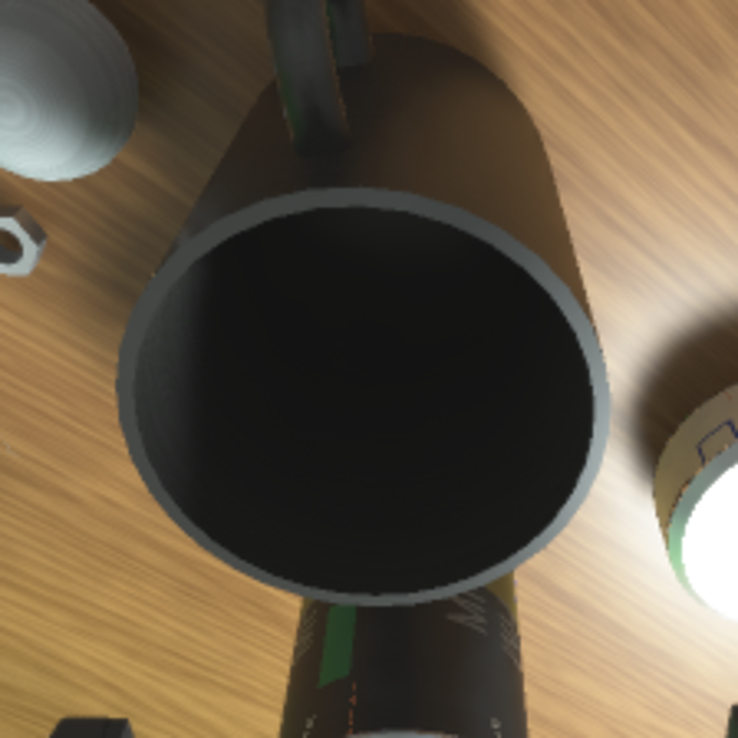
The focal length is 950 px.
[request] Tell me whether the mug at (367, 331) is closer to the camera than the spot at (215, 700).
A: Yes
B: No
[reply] A
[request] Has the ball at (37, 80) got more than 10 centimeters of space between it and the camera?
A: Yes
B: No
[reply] A
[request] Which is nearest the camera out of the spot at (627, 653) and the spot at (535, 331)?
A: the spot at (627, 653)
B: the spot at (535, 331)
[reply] B
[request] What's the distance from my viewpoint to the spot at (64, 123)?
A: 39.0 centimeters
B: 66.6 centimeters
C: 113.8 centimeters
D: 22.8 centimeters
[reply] D
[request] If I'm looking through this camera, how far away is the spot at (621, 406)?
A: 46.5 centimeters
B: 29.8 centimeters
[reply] B
